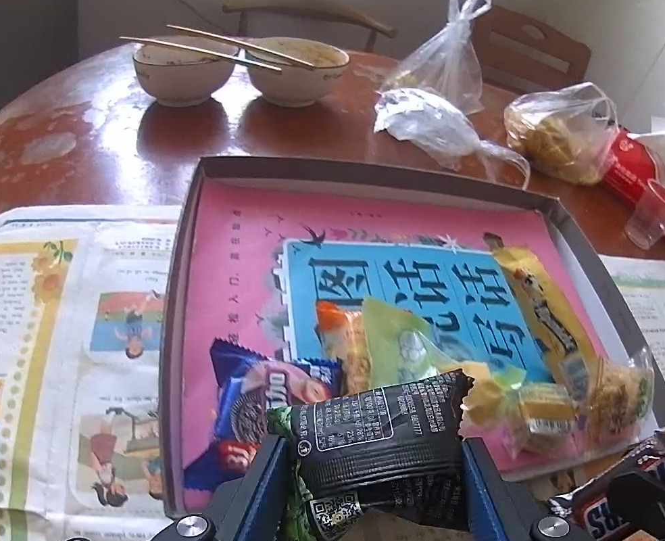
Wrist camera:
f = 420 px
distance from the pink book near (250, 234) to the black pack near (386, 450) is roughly 8 inches
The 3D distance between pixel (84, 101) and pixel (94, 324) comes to 13 inches.
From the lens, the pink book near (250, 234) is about 11 inches away.
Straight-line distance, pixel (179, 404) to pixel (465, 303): 7 inches.
